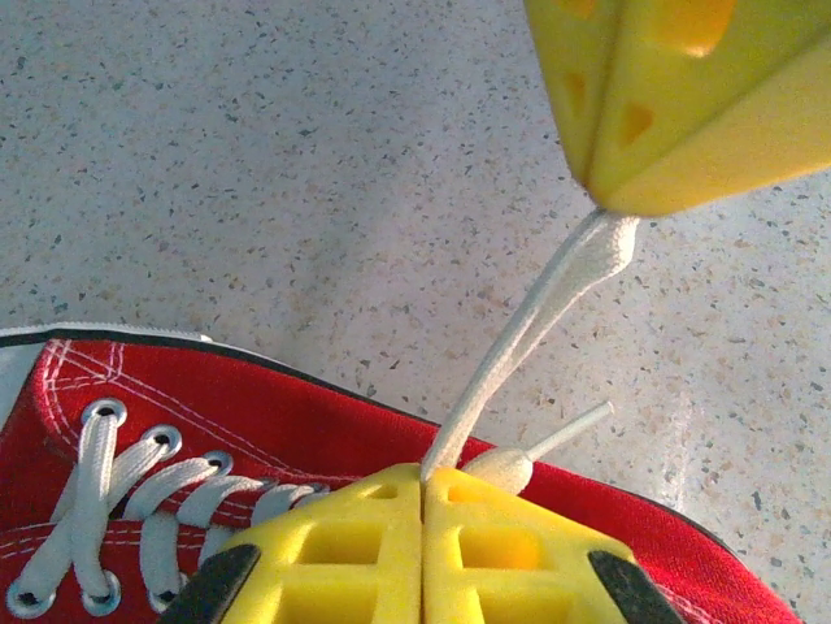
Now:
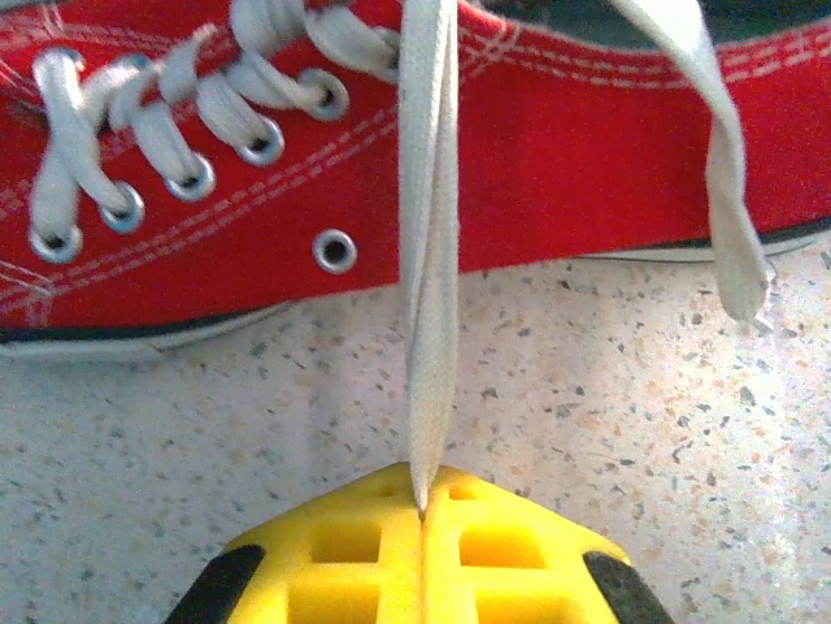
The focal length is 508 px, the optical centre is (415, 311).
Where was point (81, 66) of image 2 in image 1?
[121, 427]
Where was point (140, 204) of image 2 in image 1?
[117, 597]
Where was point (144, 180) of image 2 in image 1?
[129, 577]
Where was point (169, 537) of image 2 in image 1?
out of view
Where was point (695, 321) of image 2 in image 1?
out of view
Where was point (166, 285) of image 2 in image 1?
out of view
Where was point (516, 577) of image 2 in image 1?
on the gripper
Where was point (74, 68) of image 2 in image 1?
[116, 430]
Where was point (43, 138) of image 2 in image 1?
[62, 478]
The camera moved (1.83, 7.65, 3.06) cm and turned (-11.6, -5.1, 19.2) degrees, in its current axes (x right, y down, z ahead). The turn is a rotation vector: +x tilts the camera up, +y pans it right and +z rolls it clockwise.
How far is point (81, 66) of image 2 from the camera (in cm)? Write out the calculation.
Same point in image 1: (121, 427)
Lens distortion: small
Without the rotation = (121, 427) rotated by (11.6, 5.1, -19.2) degrees = (221, 396)
Parallax in y = 396 − 66 = 330 px
Pixels from centre = 396 − 311 = 85 px
Depth = (focal length × move down − pixels from centre × move ahead) / parallax = (508 × 7.65 − 85 × 3.06) / 330 = (3886.2 − 260.1) / 330 = 3626.1 / 330 = 11.0 cm
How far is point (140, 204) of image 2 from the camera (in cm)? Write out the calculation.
Same point in image 1: (117, 597)
Lens distortion: small
Without the rotation = (117, 597) rotated by (11.6, 5.1, -19.2) degrees = (278, 530)
Parallax in y = 530 − 204 = 326 px
Pixels from centre = 530 − 311 = 219 px
Depth = (focal length × move down − pixels from centre × move ahead) / parallax = (508 × 7.65 − 219 × 3.06) / 326 = (3886.2 − 670.14) / 326 = 3216.06 / 326 = 9.9 cm
